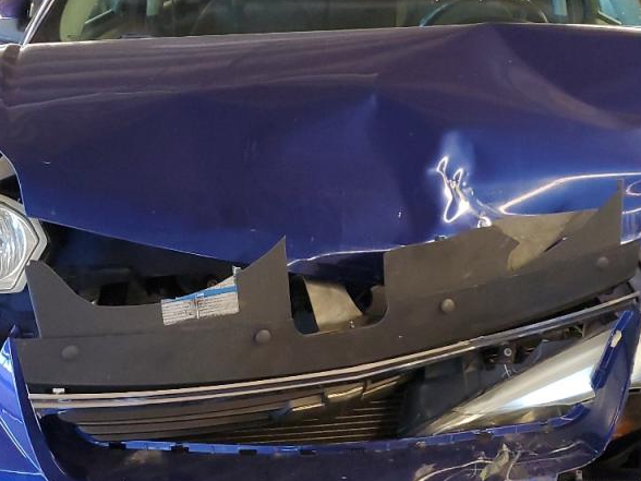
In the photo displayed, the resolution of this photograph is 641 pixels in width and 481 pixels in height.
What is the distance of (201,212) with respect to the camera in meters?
1.15

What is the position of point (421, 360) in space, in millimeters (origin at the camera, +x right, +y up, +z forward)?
(111, -132, 1094)

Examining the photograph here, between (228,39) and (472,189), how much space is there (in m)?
0.52

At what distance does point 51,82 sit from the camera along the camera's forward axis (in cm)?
134

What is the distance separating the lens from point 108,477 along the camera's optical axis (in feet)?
3.47

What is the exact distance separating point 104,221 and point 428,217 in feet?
1.23

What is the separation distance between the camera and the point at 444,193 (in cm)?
117

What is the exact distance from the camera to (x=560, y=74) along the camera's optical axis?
1.37 m

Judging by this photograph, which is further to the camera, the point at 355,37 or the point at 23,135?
the point at 355,37

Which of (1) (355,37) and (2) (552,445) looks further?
(1) (355,37)

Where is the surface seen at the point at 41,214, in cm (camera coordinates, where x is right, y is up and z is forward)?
(-32, 3, 115)

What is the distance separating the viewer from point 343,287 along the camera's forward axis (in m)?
1.16

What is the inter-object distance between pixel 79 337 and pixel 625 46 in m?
0.87

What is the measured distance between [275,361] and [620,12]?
4.67 ft

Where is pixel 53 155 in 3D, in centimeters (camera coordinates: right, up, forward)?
(-32, 10, 119)

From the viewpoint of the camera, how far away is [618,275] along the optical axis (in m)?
1.15

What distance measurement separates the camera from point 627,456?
110cm

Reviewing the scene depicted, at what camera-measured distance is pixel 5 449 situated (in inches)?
41.8

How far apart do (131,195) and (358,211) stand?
27 cm

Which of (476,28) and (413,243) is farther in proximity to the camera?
(476,28)

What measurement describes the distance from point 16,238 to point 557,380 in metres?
0.69
